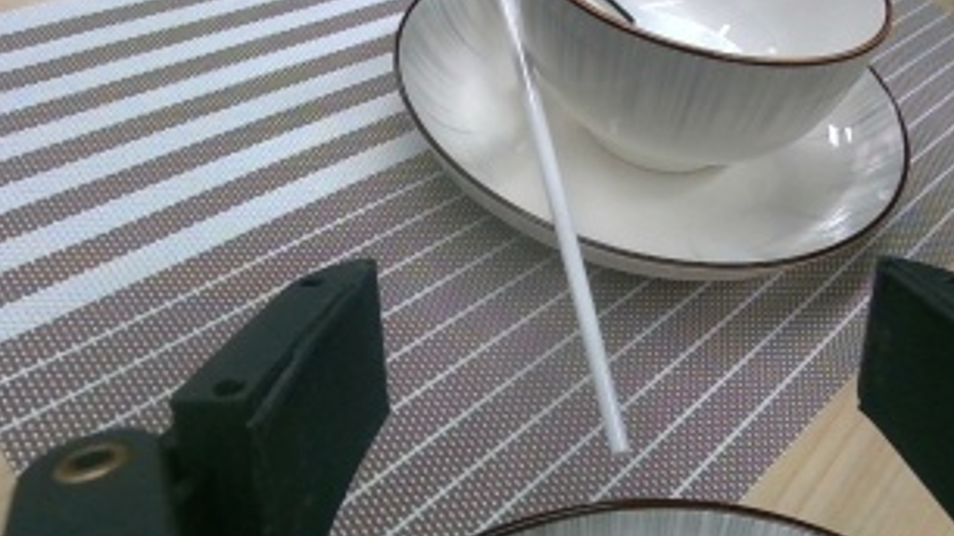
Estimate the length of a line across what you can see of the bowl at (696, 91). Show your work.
True size ≈ 10.8 cm
Edges: (525, 26), (886, 26)
Apparent size = 886 − 525 = 361 px
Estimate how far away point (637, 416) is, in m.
0.18
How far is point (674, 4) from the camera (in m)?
0.25
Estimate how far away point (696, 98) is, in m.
0.18
